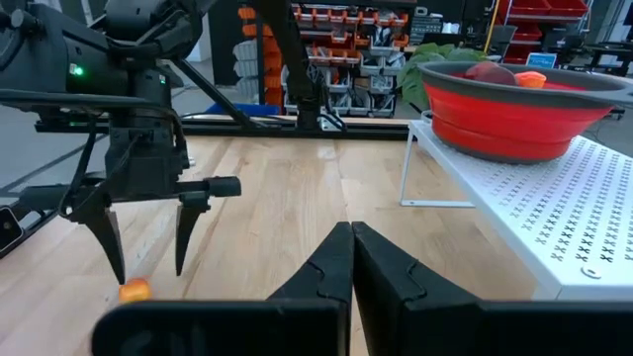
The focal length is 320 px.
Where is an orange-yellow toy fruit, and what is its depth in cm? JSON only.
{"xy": [135, 291], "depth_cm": 32.2}
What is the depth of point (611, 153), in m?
0.36
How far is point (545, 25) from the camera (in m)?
4.66
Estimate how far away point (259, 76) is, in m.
2.79
